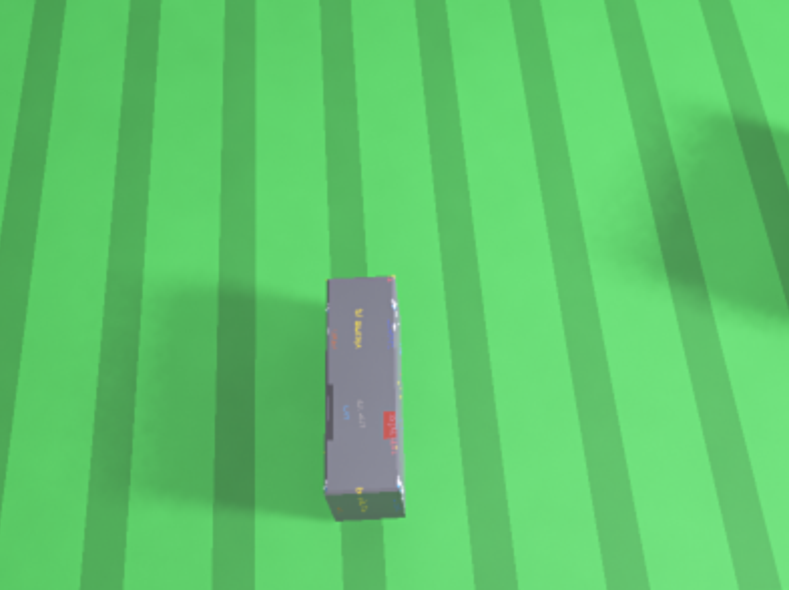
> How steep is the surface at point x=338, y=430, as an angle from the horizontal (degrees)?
1°
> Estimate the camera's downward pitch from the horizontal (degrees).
60°
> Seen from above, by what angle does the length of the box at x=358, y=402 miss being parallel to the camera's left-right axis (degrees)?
89°
